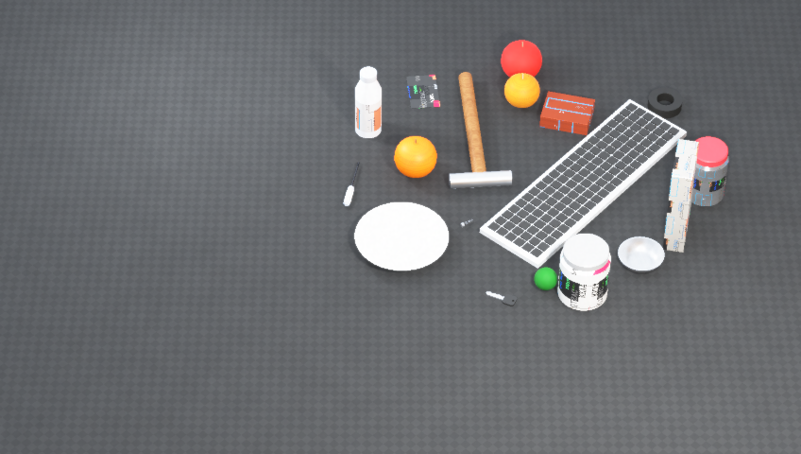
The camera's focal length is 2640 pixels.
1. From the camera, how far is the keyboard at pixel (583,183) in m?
4.68m
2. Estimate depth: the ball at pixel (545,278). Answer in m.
4.49m
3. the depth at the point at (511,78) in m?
4.81m
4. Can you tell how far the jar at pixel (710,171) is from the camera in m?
4.59m
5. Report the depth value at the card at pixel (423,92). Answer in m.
4.86m
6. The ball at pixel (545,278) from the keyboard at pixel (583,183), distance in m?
0.26m
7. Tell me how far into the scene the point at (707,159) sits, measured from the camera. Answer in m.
4.59m
